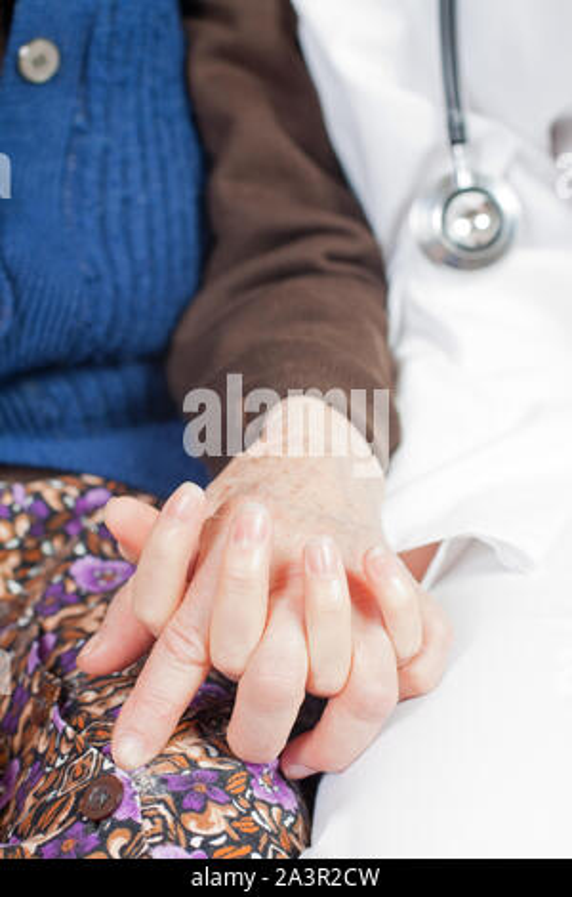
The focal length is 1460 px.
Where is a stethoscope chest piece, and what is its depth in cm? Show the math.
Location: (466, 222)
Edge pixels: (414, 233), (519, 207)
Span in pixels = √((519 − 414)² + (233 − 207)²) = 108 px
Physical span ≈ 4.5 cm
Distance = focal length × physical span / span in pixels = 1460 × 4.5 / 108 = 60.8 cm
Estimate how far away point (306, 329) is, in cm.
59.7
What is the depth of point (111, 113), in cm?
61.4
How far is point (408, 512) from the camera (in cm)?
56.7
